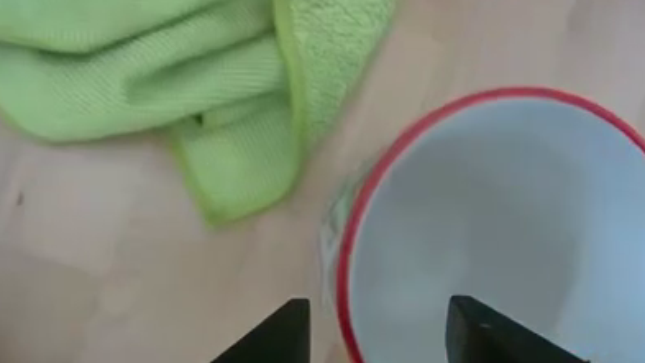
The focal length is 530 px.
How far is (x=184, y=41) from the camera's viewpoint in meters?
0.18

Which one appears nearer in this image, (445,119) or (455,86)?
(445,119)

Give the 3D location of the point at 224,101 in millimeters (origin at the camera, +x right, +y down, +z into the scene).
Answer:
(-35, -28, 188)

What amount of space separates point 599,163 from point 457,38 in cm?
11.5

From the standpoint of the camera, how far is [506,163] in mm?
130

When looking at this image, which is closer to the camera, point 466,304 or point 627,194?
point 466,304

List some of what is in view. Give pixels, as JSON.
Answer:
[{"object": "white mug", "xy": [521, 270]}]

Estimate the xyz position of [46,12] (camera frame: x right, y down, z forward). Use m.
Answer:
(-0.092, -0.056, 0.180)

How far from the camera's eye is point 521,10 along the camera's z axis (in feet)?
0.75

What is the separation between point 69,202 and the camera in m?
0.20

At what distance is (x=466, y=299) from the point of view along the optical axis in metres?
0.10

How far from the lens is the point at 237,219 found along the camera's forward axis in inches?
8.19

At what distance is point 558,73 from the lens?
23.2cm

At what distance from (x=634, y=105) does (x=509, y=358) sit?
0.21m

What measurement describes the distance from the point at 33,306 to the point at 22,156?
5.6cm

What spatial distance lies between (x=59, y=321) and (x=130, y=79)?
0.10 metres

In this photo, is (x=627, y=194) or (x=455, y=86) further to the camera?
(x=455, y=86)

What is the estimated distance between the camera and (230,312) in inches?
8.14
